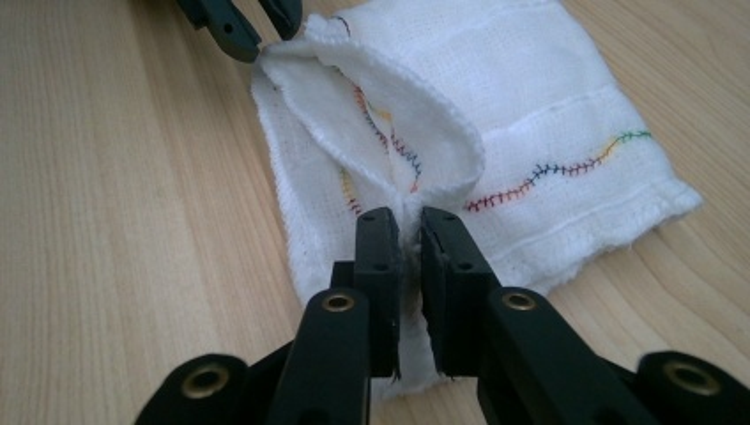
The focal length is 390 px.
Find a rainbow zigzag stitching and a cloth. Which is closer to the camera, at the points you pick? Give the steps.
Rainbow zigzag stitching: pixel (577, 169), depth ≈ 12.8 cm
Cloth: pixel (444, 103), depth ≈ 10.6 cm
Depths: 10.6 < 12.8
Answer: cloth
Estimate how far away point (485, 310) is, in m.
0.070
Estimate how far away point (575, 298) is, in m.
0.131
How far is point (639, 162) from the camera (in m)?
0.129
